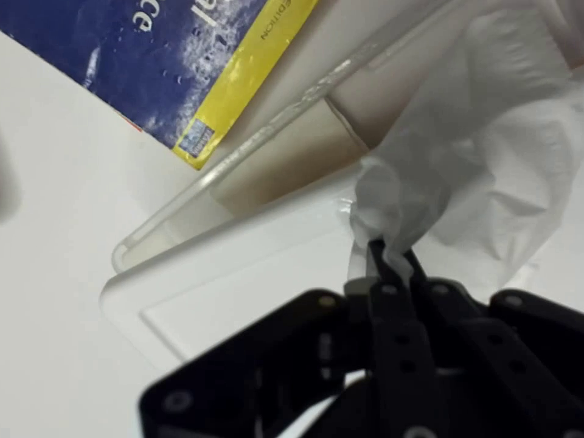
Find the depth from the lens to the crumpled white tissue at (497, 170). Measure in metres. Measured from the camera, the crumpled white tissue at (497, 170) is 0.160 m away.
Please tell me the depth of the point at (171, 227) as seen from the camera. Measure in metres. From the viewpoint of this photo, the point at (171, 227) is 0.387 m away.
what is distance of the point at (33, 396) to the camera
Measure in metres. The distance from the camera to the point at (33, 396) is 0.546 m.
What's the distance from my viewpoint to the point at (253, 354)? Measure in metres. The point at (253, 354) is at a depth of 0.099 m.
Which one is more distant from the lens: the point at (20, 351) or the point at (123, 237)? As for the point at (20, 351) and the point at (123, 237), the farther away is the point at (20, 351).
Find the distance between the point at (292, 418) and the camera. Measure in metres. The z-distance from the camera to the point at (292, 418) is 0.111 m.
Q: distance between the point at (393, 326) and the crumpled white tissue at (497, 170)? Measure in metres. The distance separating the point at (393, 326) and the crumpled white tissue at (497, 170) is roughly 0.089 m.
